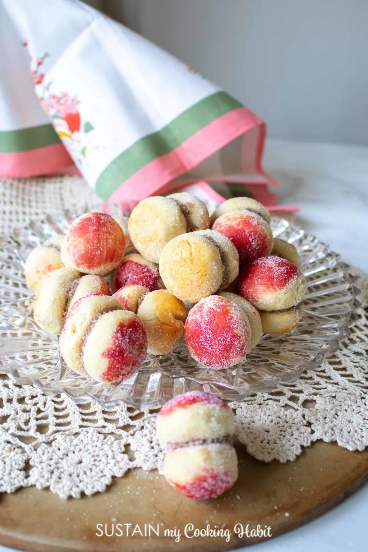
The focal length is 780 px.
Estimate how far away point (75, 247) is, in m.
0.459
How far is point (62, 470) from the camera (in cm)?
37.9
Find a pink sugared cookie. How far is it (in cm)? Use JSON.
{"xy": [198, 445], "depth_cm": 35.5}
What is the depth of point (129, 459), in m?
0.388
